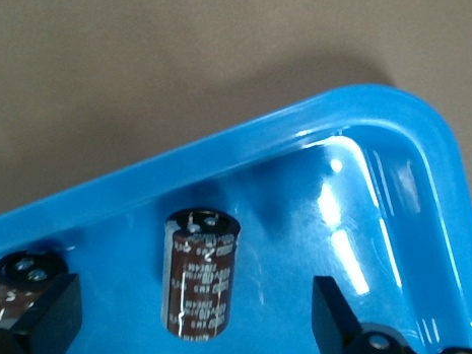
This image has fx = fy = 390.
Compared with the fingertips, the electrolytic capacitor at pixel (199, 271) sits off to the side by 2 mm to the right.
